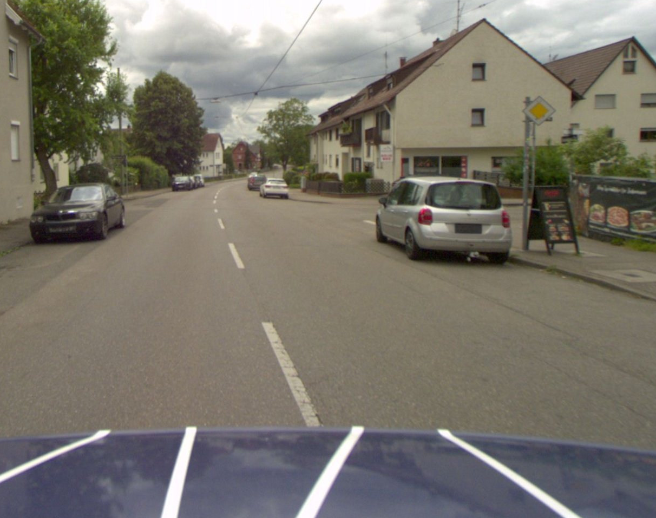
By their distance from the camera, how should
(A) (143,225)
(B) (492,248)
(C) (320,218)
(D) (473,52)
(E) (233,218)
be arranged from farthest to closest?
(D) (473,52) → (C) (320,218) → (E) (233,218) → (A) (143,225) → (B) (492,248)

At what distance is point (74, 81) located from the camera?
2695cm

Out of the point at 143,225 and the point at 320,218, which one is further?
the point at 320,218

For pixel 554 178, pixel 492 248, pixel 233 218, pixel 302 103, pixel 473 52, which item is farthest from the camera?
pixel 302 103

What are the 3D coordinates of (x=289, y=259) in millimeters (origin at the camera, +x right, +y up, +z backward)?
(-847, -9, -10120)

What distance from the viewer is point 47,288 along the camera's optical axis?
702 cm

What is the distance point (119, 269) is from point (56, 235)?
3.64m

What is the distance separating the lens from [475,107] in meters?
32.5

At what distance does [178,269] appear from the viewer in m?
8.51

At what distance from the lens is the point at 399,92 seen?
106ft

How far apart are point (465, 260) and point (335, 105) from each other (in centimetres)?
4726

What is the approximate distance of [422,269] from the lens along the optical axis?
32.9 feet

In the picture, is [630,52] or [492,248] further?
[630,52]

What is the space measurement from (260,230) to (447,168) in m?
26.8

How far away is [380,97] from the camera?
121ft

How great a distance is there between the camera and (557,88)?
108 ft

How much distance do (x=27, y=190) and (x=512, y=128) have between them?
28.2 m

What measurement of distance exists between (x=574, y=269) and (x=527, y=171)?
19411mm

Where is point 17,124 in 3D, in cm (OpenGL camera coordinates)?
(-1079, 454, -1473)

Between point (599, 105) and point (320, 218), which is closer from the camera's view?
point (320, 218)

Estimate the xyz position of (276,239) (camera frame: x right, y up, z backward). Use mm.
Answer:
(-1413, 486, -12952)

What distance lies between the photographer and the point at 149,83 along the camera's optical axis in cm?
6101

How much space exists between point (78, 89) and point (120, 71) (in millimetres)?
9135
